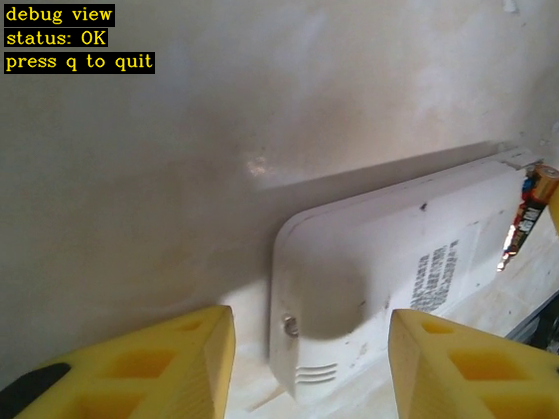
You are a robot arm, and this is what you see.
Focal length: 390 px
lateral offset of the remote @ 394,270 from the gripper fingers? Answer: 0.021 m right
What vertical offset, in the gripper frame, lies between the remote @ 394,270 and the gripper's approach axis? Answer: 0.008 m up
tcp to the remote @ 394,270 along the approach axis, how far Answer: 0.011 m
